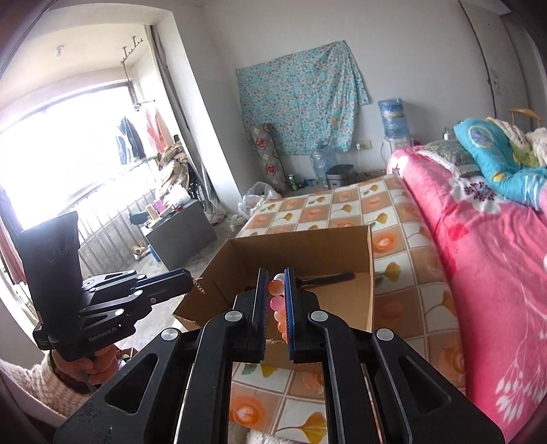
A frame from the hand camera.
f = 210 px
When the box near 342,239 and the grey cabinet near 177,235 are compared by distance to the camera, the closer is the box.
The distance between the camera and the spot at 262,198 comes out to 6.4 feet.
Measured from the camera, the spot at 262,166 is 7.4 feet away.
Depth-wise, of the spot at 429,347 and the spot at 396,108, the nearer is the spot at 429,347.
The depth of the spot at 151,325 is 3.6 feet.
How much farther the spot at 354,178 is than the spot at 234,392 from the camera: 5.3 feet.
